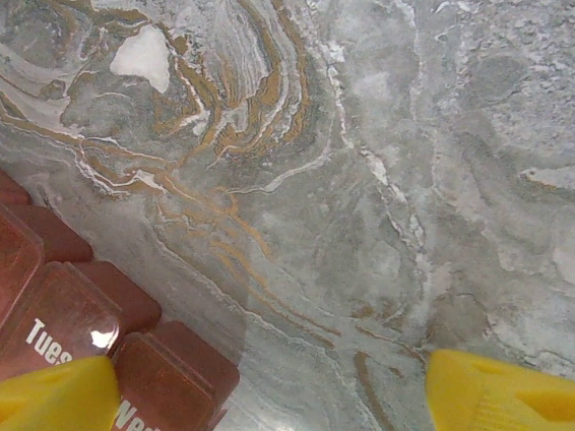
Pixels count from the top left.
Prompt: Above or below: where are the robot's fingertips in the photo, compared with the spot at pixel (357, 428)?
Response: above

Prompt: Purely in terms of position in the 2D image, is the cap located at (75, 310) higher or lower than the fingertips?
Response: higher

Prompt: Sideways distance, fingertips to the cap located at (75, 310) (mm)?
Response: left 49

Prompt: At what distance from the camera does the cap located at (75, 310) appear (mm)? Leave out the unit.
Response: 99

